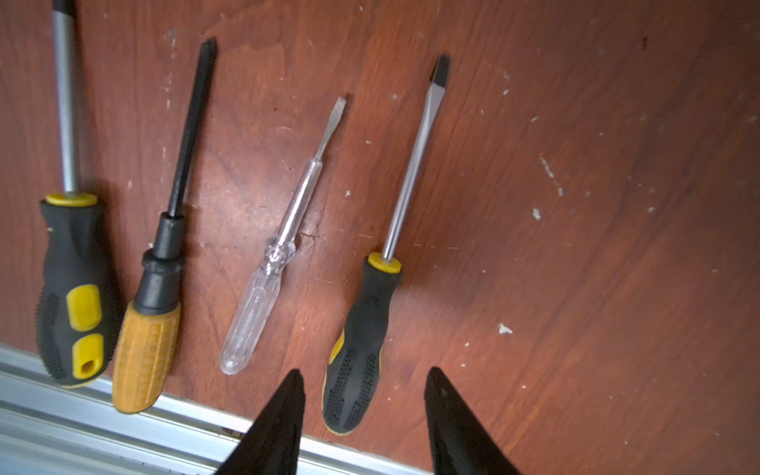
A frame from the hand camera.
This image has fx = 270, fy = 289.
What's the planar correction from the current tool axis to the black-and-yellow screwdriver at (80, 309)? I need it in centimeters. Digits only. Use signs: + is left and down. (+12.7, -0.9)
Would the gripper still be short of the black-and-yellow screwdriver at (80, 309) after advancing 5 centimetres in the direction it points? Write 1 for yes and 0 for no. 0
